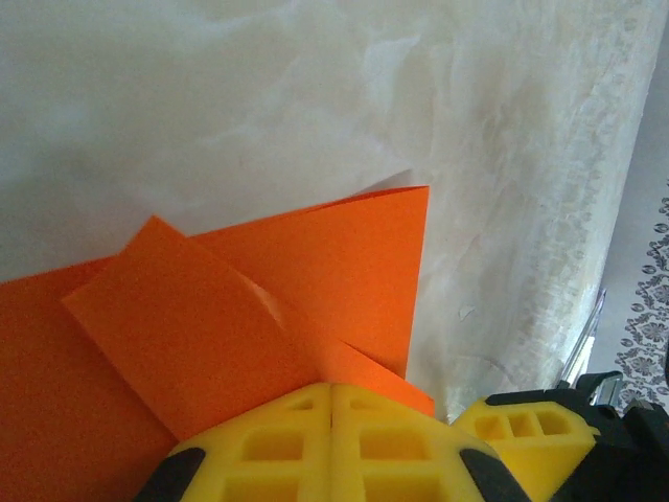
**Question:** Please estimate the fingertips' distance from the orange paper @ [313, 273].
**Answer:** 3.4 cm.

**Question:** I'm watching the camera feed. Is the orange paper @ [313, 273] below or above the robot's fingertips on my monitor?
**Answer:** Above.

